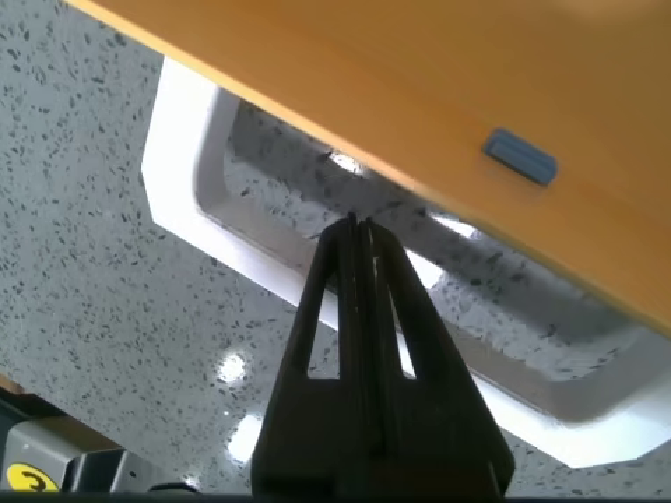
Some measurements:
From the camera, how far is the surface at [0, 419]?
I'd estimate 12.9 inches.
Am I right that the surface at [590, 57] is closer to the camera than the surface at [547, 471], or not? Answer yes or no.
Yes.
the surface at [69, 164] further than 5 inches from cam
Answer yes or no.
Yes.
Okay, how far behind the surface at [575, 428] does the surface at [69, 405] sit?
Close to 4.7 inches.
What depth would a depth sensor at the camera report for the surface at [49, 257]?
7.9 inches.
